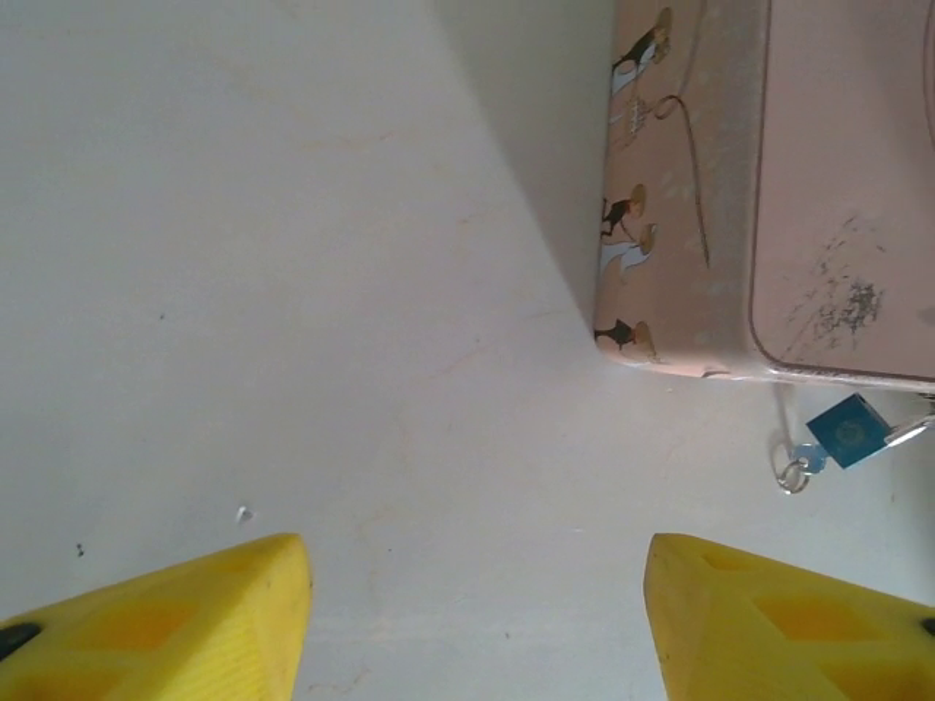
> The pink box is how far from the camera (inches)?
6.1
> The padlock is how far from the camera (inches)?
9.6
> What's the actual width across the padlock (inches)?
1.0
